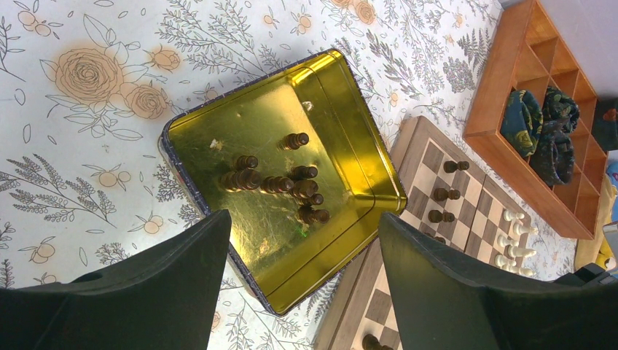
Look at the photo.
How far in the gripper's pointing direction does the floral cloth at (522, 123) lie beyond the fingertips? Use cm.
23.1 centimetres
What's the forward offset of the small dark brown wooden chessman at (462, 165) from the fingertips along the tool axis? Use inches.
6.5 inches
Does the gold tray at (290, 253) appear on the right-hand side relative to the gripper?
nope
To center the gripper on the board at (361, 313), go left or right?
right
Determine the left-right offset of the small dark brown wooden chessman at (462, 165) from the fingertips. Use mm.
right by 181 millimetres
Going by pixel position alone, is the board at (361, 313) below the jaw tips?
yep
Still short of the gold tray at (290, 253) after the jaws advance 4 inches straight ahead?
nope
